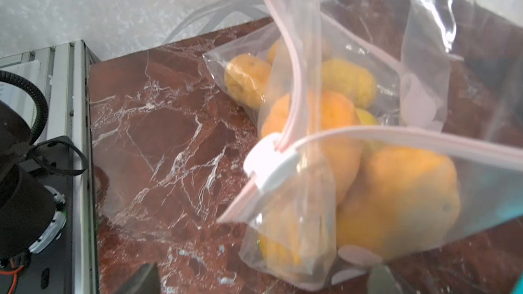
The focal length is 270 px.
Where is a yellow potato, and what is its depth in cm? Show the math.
Position in the image: (248, 71)
Opposite edges: (240, 103), (251, 55)
Apparent size = √((251 − 240)² + (103 − 55)²) = 49 px
Physical size ≈ 5.8 cm
Depth = focal length × physical size / apparent size = 270 × 5.8 / 49 = 32.0 cm
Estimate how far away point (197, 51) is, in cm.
43.7
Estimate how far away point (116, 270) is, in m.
0.233
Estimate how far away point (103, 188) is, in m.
0.284
